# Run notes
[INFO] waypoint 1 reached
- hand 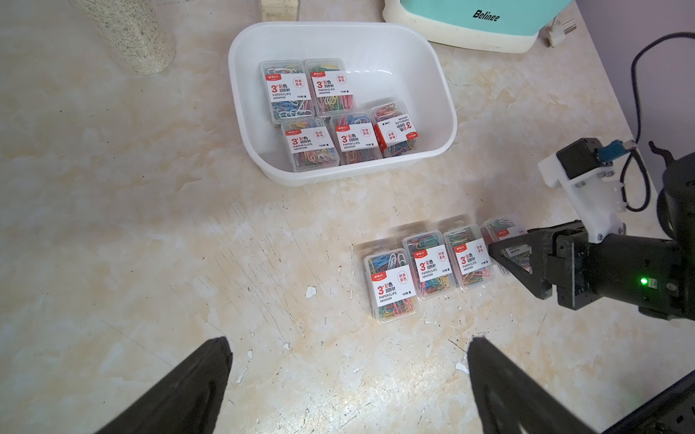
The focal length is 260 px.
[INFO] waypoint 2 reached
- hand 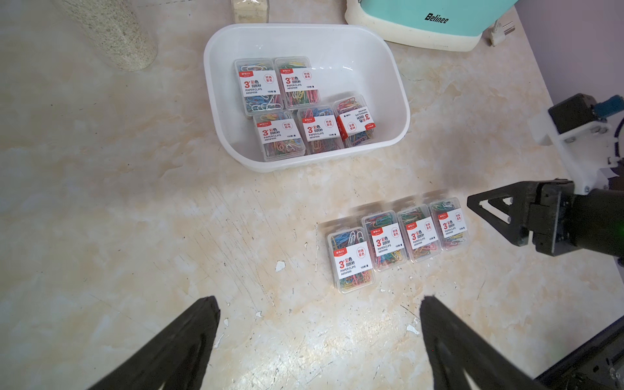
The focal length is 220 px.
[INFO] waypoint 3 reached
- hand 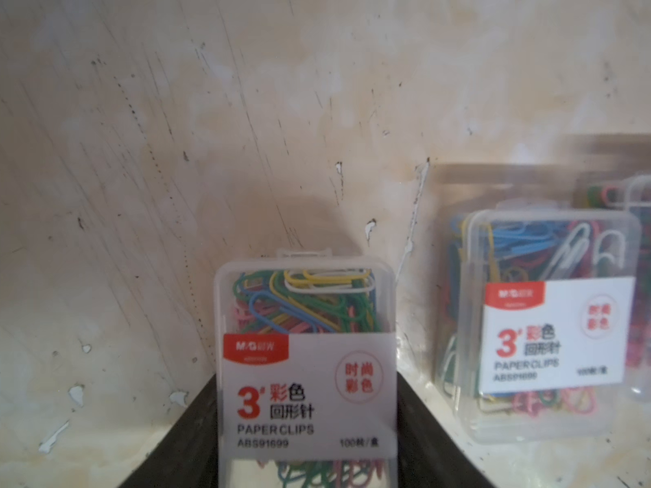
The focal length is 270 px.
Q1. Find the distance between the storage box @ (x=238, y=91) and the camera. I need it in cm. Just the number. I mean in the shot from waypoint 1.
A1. 24

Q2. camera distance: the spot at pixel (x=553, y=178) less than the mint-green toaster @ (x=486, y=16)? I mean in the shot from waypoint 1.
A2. Yep

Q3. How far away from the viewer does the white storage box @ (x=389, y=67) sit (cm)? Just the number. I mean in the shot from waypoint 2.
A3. 31

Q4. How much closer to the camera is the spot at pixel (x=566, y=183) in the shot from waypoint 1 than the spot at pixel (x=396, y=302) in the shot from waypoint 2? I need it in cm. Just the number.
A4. 4

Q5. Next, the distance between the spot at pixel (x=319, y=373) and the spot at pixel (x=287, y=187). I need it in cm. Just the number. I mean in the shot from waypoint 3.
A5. 5

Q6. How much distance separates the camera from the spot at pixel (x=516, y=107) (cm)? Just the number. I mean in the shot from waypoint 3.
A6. 10

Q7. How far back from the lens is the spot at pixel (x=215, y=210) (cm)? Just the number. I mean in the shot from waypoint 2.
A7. 26

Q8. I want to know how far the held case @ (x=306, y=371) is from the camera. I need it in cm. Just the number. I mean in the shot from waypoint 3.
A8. 7

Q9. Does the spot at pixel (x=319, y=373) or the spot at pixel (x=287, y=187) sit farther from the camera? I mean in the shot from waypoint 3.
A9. spot at pixel (x=287, y=187)

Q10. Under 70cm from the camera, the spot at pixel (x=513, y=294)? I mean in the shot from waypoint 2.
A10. Yep

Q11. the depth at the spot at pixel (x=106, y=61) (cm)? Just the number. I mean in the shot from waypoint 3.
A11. 8

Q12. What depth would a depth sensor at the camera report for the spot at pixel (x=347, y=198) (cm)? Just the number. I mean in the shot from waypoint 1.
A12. 31

